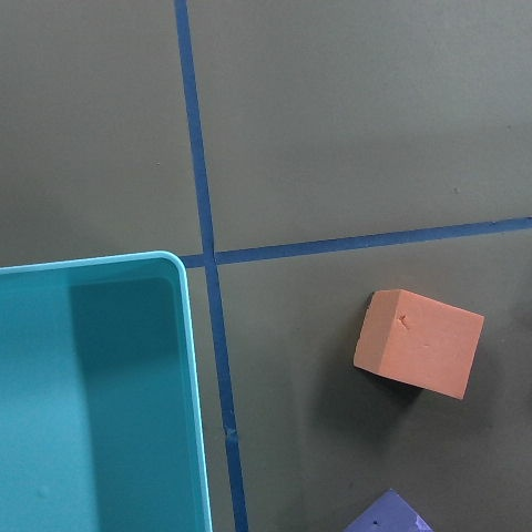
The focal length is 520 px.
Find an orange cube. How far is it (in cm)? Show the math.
Location: (419, 340)
Edges: (364, 324), (472, 356)
Apparent span = √((472 − 364)² + (356 − 324)²) = 113 px
Real span ≈ 7.8 cm
Depth = focal length × real span / apparent span = 520 × 7.8 / 113 = 35.9 cm
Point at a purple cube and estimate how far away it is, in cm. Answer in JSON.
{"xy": [389, 514], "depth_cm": 38.1}
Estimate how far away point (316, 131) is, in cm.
41.5
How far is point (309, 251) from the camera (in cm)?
41.0
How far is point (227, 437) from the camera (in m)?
0.397
